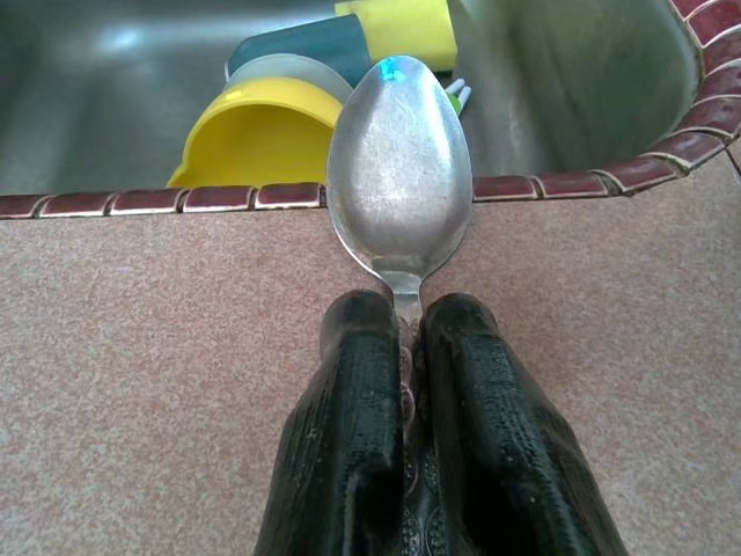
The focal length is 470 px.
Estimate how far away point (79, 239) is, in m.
0.119
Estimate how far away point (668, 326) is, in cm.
10.3
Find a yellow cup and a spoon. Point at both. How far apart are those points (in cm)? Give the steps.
Yellow cup: pixel (263, 133), depth ≈ 24.2 cm
Spoon: pixel (400, 182), depth ≈ 12.1 cm
Difference in the image plane ≈ 8.1 cm
Depth difference = 24.2 - 12.1 = 12.1 cm
Straight-line distance = sqrt(difference in the image plane^2 + depth difference^2) = sqrt(8.1^2 + 12.1^2) = 14.6 cm
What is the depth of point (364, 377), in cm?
7.0
